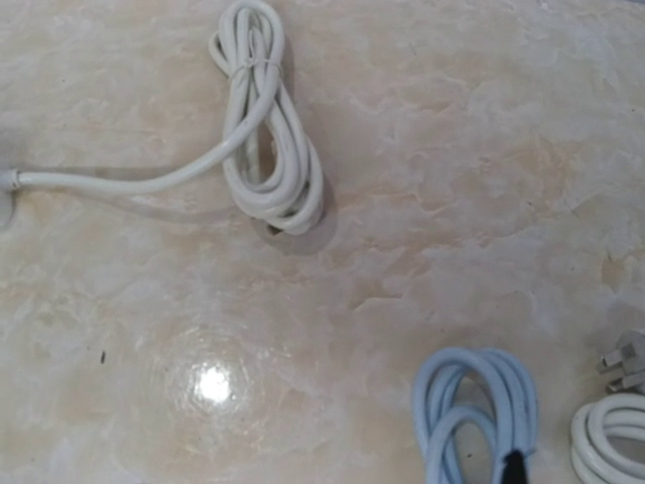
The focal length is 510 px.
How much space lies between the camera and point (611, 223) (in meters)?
0.280

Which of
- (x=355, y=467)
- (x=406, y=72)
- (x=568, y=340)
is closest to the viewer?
(x=355, y=467)

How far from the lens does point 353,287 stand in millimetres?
267

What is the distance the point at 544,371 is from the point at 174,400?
0.619 ft

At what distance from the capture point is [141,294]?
0.875 ft

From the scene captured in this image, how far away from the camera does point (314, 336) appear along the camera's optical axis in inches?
10.14

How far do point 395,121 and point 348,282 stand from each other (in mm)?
108

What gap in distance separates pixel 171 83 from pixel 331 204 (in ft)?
0.449

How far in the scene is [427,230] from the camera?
0.918 ft

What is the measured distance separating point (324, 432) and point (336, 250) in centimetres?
9.4

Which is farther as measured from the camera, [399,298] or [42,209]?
[42,209]

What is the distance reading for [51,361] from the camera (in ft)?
0.828

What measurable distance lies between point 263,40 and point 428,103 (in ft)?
0.359

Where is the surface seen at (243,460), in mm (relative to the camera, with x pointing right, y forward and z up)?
(-36, 234, -104)

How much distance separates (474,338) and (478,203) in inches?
3.09

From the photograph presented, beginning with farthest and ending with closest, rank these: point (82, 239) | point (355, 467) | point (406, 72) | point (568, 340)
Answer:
point (406, 72)
point (82, 239)
point (568, 340)
point (355, 467)

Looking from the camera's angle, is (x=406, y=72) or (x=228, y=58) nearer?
(x=228, y=58)

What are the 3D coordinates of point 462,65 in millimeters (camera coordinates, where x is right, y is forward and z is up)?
(97, 327, 118)

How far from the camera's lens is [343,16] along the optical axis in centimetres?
34.4

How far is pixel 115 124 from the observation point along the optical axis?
0.310m

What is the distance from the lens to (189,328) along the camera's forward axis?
260mm

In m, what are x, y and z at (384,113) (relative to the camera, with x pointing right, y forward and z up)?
(0.041, 0.311, 0.079)
